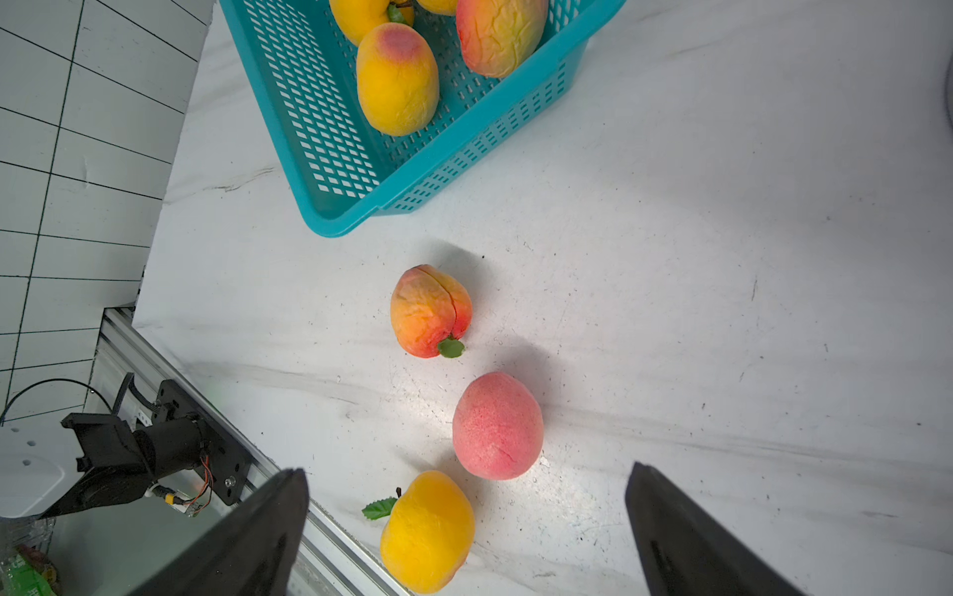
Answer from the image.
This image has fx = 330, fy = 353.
Prompt: From the camera's point of view, which way should the gripper move to reach the bright yellow peach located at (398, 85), left or right?
Response: left

Prompt: Sideways bump of the bright yellow peach with the gripper: trailing edge is right or left, camera view?
Response: right

